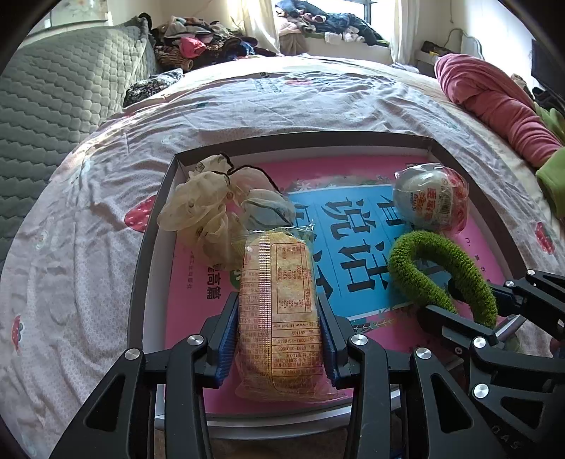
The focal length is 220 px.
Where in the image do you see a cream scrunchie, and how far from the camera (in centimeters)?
[197, 208], 13.6 centimeters

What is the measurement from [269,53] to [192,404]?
214.4 cm

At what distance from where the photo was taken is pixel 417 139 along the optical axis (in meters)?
0.209

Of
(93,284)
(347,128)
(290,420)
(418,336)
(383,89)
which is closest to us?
(290,420)

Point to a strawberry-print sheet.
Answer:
[88, 229]

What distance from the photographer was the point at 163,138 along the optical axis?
28.5 centimetres

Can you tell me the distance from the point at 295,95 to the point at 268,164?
0.247m

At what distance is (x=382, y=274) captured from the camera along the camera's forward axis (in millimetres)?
142

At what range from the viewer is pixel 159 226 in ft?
0.473

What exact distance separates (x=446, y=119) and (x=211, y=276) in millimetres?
554

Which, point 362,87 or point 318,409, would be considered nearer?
point 318,409

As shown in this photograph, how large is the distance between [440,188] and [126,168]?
1.229 ft

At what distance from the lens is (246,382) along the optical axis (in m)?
0.083

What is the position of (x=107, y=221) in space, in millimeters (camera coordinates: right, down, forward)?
(-197, -22, 194)

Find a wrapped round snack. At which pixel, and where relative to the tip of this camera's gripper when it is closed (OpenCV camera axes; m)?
[430, 197], offset (0.114, -0.066, 0.001)

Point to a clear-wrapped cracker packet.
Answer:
(275,282)

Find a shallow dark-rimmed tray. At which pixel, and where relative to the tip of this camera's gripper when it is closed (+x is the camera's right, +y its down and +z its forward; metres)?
[303,136], offset (0.027, -0.144, 0.078)

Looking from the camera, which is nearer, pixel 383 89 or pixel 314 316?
pixel 314 316

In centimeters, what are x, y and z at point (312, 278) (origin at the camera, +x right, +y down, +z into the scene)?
(1.7, 1.9, 10.5)

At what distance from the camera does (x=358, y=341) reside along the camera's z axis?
74 millimetres

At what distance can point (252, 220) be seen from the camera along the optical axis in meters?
0.146

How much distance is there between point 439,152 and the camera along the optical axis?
0.200m
